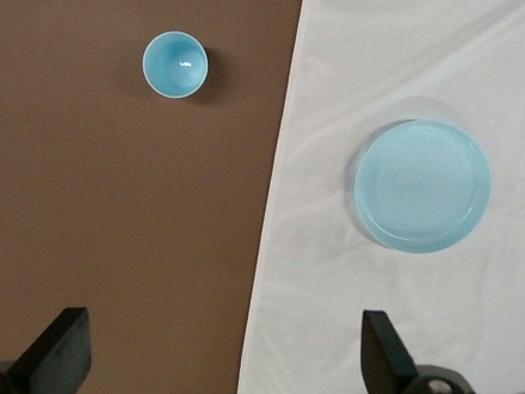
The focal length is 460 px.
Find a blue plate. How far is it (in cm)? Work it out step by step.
Position in the image: (421, 186)
Opposite edges: (356, 173), (488, 200)
Span in the image = √((488 − 356)² + (200 − 173)²) = 135 px
Real span ≈ 18.5 cm
Distance from the camera = focal length × real span / span in the image = 460 × 18.5 / 135 = 63.0 cm
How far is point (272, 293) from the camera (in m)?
0.659
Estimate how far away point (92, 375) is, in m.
0.676
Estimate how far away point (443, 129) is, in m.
0.622
